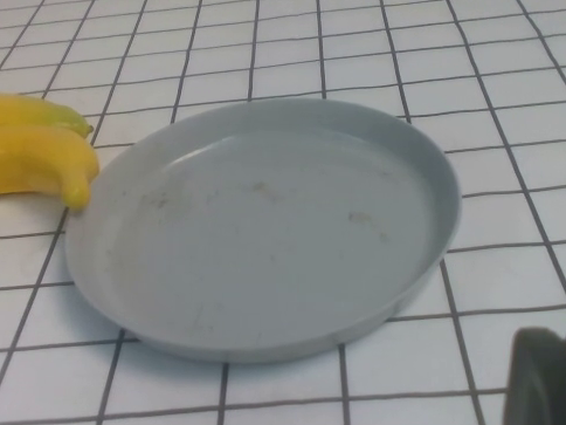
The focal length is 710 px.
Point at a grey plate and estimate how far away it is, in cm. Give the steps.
Position in the image: (263, 225)
Edges: (66, 249), (459, 214)
Apparent size = √((459 - 66)² + (249 - 214)²) = 395 px
Actual size ≈ 18.5 cm
Distance from the camera = focal length · actual size / apparent size = 710 · 18.5 / 395 = 33.3 cm
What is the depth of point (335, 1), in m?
0.565
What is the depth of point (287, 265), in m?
0.335
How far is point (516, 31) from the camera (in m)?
0.489
